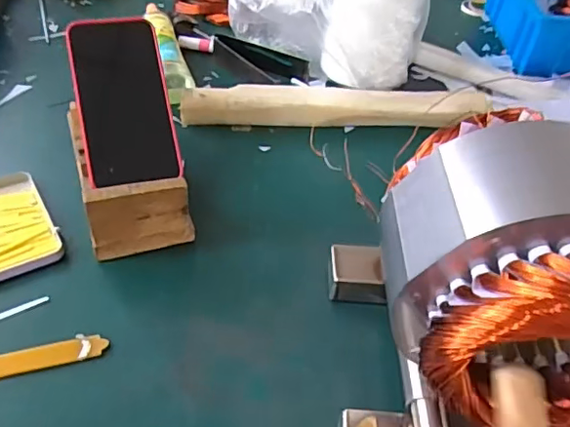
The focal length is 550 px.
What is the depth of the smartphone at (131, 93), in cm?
49.4
